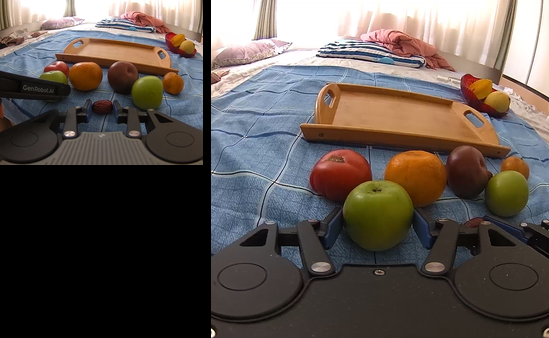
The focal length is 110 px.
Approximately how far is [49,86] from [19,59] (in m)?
0.364

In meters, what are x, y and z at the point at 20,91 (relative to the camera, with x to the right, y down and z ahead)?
(-0.088, 0.012, 0.097)

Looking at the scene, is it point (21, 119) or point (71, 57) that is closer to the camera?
point (21, 119)

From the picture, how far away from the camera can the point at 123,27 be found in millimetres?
1141

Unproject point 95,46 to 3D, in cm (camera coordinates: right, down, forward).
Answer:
(-2.7, -16.0, 47.2)

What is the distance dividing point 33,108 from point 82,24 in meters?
1.778

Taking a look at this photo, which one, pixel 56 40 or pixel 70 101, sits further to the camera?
pixel 56 40

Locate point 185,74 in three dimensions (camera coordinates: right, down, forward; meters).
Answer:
(0.262, -0.019, 0.272)

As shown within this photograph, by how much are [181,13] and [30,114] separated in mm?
2089

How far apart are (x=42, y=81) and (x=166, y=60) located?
1.164 feet

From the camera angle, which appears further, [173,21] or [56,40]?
[173,21]

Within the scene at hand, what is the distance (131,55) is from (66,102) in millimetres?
301

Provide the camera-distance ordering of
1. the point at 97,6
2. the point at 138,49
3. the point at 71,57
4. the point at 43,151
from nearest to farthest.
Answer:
the point at 43,151, the point at 71,57, the point at 138,49, the point at 97,6

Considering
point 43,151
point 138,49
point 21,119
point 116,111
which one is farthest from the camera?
point 138,49

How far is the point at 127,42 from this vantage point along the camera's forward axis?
49.9cm

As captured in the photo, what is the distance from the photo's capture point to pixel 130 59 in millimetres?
360

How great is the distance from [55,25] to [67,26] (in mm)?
200

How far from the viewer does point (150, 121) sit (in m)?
0.075

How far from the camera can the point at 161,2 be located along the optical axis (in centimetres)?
119.8

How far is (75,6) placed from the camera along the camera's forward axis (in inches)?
61.26

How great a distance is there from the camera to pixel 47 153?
4.0cm

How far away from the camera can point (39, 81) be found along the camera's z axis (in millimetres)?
121

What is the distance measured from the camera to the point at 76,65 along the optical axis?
0.708 feet
